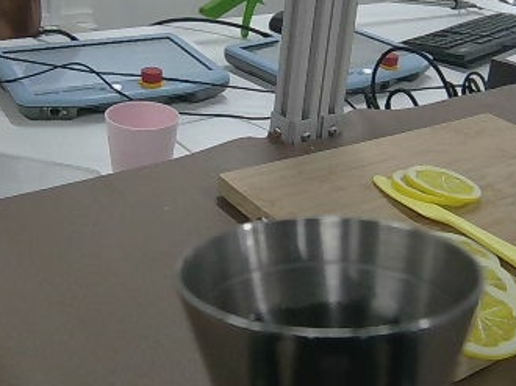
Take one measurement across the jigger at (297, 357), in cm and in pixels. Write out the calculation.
Real size ~ 3.5 cm
Edges: (204, 357), (455, 357)
Size in pixels = 455 - 204 = 251 px
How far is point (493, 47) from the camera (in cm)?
134.9
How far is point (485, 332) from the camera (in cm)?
40.1
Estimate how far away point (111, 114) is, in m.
0.75
